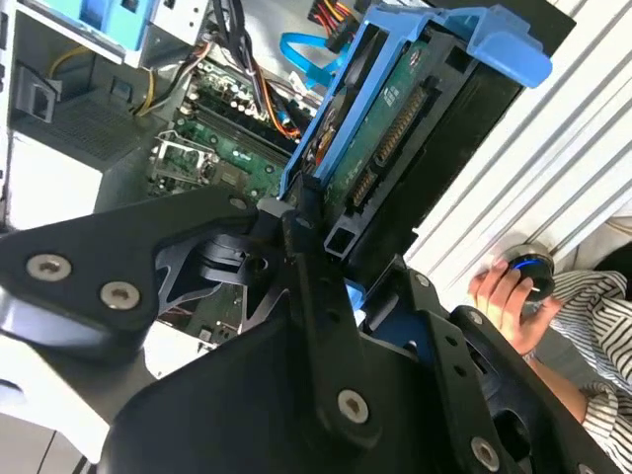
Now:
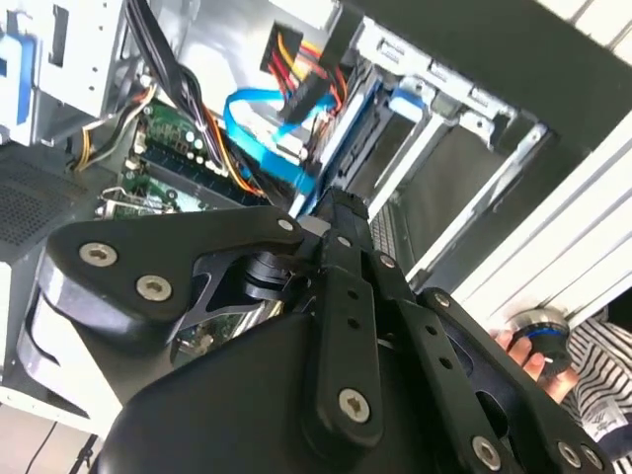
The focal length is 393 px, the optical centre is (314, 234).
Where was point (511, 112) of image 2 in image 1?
hidden
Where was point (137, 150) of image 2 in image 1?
[192, 97]
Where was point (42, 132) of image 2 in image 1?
[144, 62]
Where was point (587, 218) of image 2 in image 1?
[563, 160]
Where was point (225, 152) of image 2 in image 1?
[267, 96]
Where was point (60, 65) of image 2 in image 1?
[171, 7]
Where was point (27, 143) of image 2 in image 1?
[135, 67]
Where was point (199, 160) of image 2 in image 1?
[241, 108]
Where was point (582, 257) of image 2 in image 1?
[560, 196]
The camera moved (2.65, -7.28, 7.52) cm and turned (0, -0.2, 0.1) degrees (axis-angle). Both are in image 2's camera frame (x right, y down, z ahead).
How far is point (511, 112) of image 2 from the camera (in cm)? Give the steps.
Same point in image 1: hidden, so can't triangulate
Depth ≈ 17.9 cm
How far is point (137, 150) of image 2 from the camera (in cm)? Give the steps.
Same point in image 1: (192, 97)
Lens distortion: small
Corrected for the turn = (192, 97) rotated by (0, 0.2, -0.1) degrees = (193, 97)
Shift in x = 193 − 137 = 56 px
Pixels from centre = 193 − 314 = -121 px
Depth = (focal length × move right − pixels from centre × move ahead) / shift = (393 × 2.65 − (-121) × 7.52) / 56 = (1041.45 − (-909.92)) / 56 = 1951.37 / 56 = 34.8 cm
